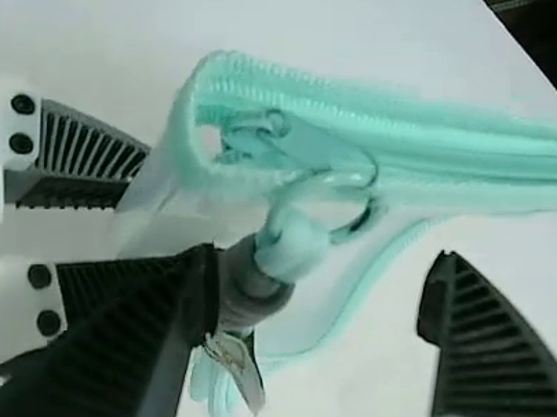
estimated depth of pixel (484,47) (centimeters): 47.8
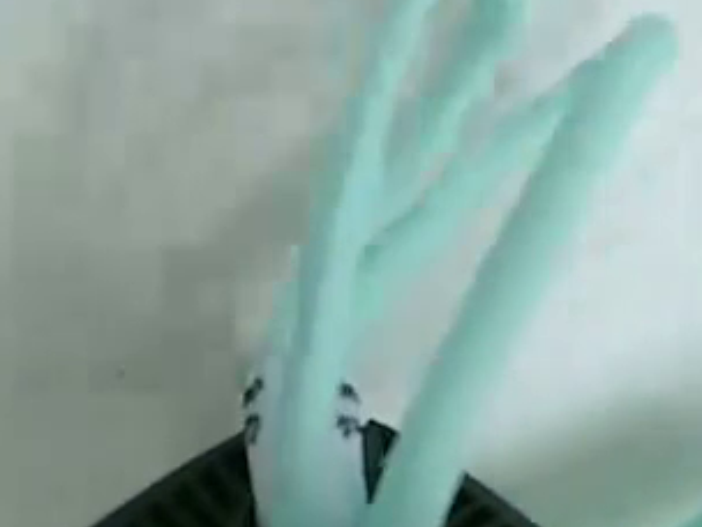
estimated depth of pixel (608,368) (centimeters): 15.3
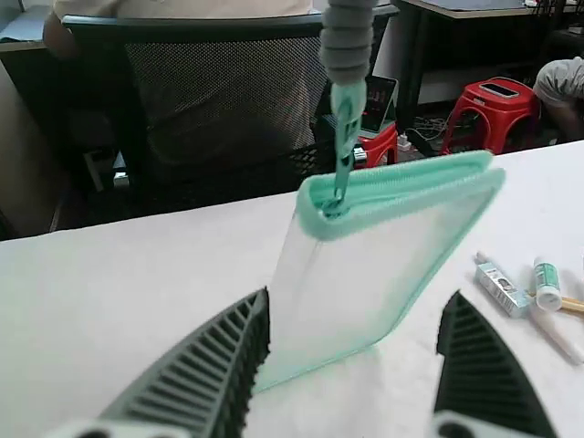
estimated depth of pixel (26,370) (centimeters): 33.2
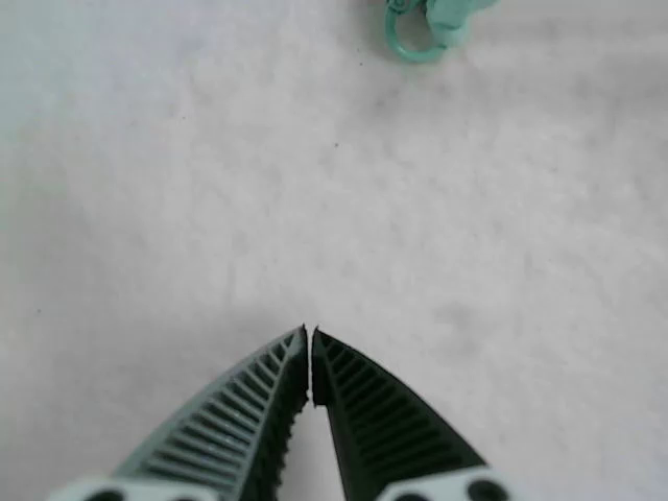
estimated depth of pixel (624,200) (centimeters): 18.8
